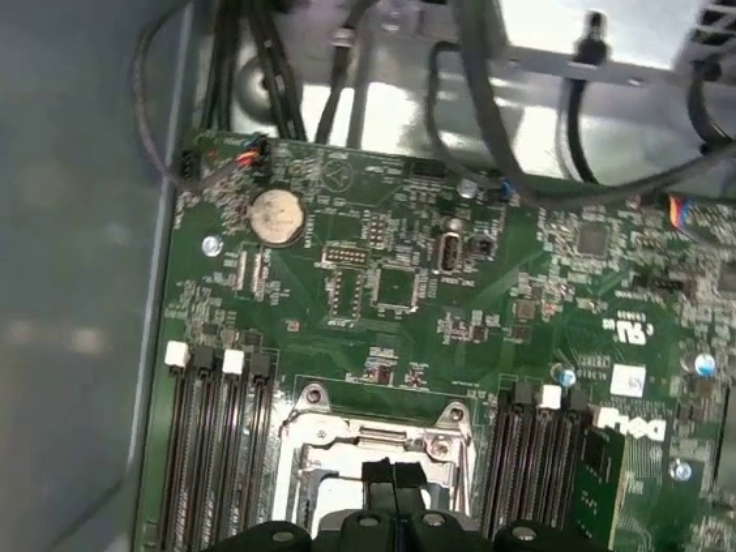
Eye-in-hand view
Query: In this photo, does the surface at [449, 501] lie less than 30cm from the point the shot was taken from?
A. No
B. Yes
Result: B
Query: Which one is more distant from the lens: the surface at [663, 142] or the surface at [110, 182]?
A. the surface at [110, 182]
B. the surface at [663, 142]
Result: B
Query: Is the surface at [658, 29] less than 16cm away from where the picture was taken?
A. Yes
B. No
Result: A
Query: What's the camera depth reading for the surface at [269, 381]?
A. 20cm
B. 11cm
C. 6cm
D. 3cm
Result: A
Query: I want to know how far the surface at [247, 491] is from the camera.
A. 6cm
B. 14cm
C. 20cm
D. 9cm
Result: C
